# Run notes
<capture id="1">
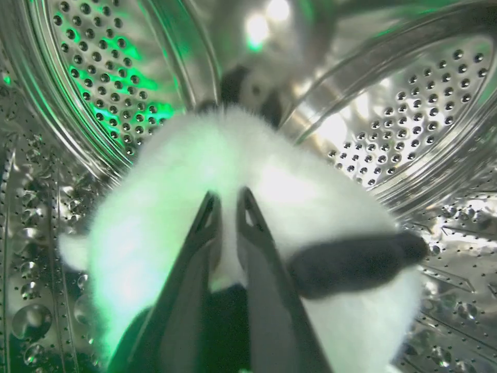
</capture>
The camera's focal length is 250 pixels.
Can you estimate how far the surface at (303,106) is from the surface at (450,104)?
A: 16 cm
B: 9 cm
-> A
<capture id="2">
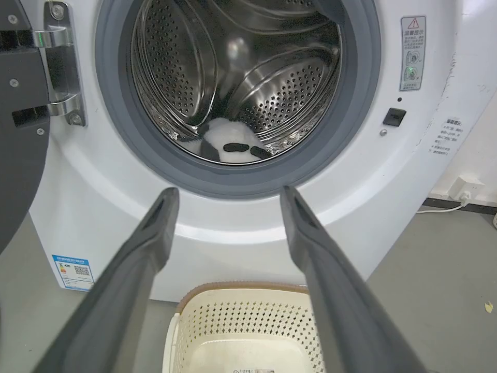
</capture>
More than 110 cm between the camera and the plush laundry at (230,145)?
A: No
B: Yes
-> A
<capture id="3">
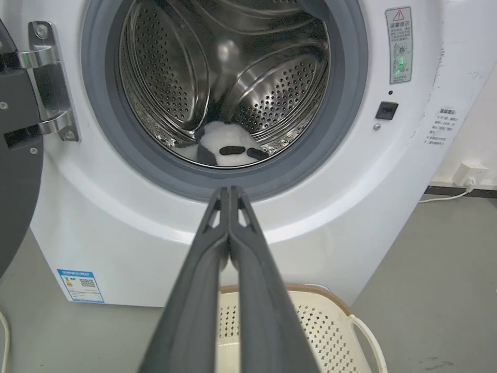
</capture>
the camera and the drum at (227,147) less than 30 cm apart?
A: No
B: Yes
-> A
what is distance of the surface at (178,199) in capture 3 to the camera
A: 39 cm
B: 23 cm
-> A
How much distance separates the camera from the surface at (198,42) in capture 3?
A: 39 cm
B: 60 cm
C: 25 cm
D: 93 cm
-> B
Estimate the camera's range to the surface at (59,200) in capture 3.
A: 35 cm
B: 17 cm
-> A
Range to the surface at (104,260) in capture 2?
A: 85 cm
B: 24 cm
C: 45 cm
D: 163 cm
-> C
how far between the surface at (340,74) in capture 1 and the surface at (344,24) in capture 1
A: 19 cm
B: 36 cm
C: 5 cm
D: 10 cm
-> C
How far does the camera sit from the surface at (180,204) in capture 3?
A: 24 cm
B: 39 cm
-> B
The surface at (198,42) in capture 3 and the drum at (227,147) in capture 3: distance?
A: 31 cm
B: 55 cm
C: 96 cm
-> A
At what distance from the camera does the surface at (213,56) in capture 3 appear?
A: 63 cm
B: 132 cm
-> A
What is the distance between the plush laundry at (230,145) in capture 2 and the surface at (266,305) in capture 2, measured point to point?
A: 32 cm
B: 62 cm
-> A
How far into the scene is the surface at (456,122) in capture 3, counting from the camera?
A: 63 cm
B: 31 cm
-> B
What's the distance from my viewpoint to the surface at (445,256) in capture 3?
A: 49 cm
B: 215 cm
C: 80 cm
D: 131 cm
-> C
